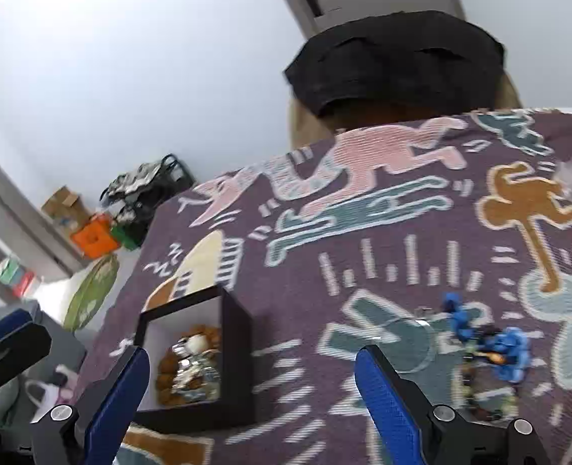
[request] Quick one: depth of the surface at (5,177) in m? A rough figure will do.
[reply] 1.8 meters.
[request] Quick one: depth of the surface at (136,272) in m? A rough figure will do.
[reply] 0.5 meters.
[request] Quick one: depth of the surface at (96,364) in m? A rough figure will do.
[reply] 0.3 meters.
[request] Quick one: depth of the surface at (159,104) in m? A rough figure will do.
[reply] 1.6 meters.
